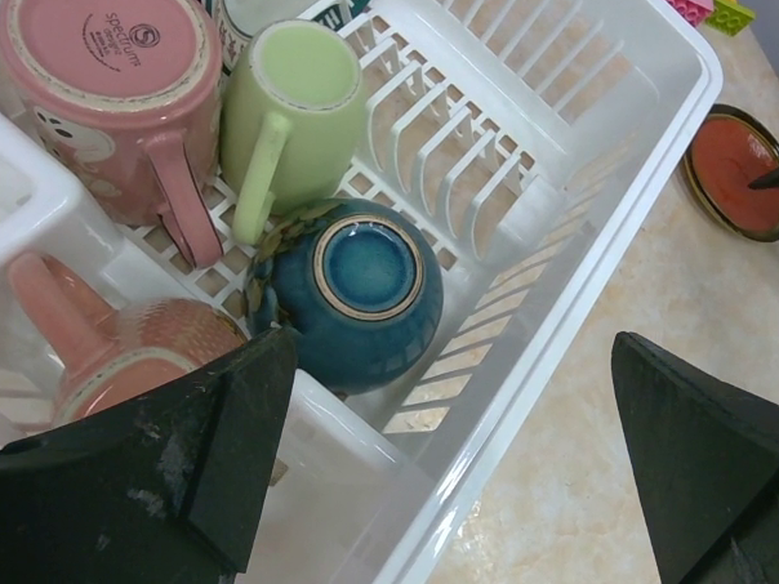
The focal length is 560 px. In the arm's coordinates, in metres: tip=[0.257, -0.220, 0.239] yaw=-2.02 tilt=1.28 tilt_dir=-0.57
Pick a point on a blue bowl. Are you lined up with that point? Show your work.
Blue bowl: pixel (346, 284)
Where the gripper would land if it went straight down: (349, 408)
Offset right in the picture ≈ -0.001 m
Offset up in the picture ≈ 0.067 m
Picture right, in the arm's axes = (cos(yaw), sin(yaw)) = (cos(-2.02), sin(-2.02)) = (-0.434, -0.901)
Picture up, in the arm's axes = (-sin(yaw), cos(yaw)) = (0.901, -0.434)
Move = offset right × picture right + offset up × picture up = -0.001 × (-0.434, -0.901) + 0.067 × (0.901, -0.434) = (0.061, -0.028) m
Target = tip + move = (0.257, -0.220) + (0.061, -0.028) = (0.318, -0.248) m
Distance to move = √(0.061² + (-0.028)²) = 0.067 m
Lined up (within 0.02 m)? 0.067 ≥ 0.02, so no
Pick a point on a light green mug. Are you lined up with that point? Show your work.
Light green mug: pixel (297, 97)
Where the gripper would land if it went straight down: (349, 408)
Offset right in the picture ≈ -0.041 m
Offset up in the picture ≈ 0.147 m
Picture right, in the arm's axes = (cos(yaw), sin(yaw)) = (cos(-2.02), sin(-2.02)) = (-0.434, -0.901)
Picture up, in the arm's axes = (-sin(yaw), cos(yaw)) = (0.901, -0.434)
Move = offset right × picture right + offset up × picture up = -0.041 × (-0.434, -0.901) + 0.147 × (0.901, -0.434) = (0.150, -0.027) m
Target = tip + move = (0.257, -0.220) + (0.150, -0.027) = (0.407, -0.247) m
Distance to move = √(0.150² + (-0.027)²) = 0.152 m
Lined up (within 0.02 m)? 0.152 ≥ 0.02, so no
